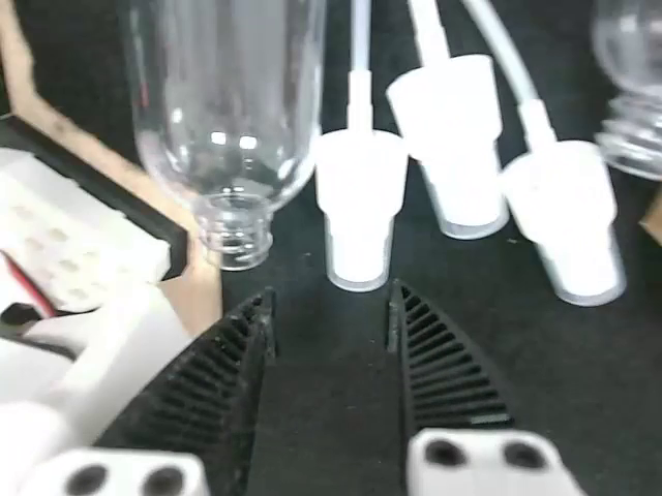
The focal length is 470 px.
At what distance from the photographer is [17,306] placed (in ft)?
0.51

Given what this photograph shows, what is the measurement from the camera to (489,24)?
11.5 centimetres

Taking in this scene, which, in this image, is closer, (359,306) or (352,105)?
(352,105)

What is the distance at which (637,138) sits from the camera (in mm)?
102

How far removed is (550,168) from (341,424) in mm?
119

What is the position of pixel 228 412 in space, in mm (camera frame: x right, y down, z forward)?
(-19, 33, 92)

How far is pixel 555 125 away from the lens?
0.408ft

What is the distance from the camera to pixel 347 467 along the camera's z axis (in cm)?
19.3

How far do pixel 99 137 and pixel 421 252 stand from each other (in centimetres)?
10.3

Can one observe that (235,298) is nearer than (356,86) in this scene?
No

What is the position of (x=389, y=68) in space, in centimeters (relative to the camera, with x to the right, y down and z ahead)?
(1.7, -4.5, 12.2)

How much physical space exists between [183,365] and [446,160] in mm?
81

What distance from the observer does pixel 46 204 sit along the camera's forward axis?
0.14 metres

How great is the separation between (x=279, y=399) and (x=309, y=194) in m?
0.08

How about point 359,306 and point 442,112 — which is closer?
point 442,112

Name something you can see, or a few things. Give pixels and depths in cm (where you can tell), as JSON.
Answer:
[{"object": "spray tops", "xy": [359, 207], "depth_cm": 12.7}, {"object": "clear bottle", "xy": [222, 103]}]

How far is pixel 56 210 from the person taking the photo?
0.14m

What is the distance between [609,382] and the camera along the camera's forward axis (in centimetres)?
16.1
